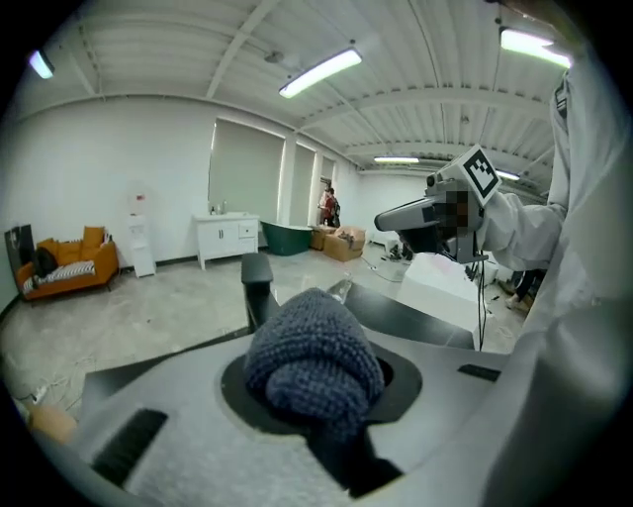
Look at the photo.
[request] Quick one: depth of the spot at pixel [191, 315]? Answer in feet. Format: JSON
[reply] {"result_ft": 3.7}
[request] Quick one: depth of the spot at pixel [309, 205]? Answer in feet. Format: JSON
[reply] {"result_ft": 13.2}
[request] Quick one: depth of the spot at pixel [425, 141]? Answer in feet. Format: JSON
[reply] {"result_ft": 7.8}
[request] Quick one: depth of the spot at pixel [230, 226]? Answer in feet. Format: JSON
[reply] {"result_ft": 7.1}
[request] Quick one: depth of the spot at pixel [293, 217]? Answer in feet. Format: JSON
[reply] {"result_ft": 12.2}
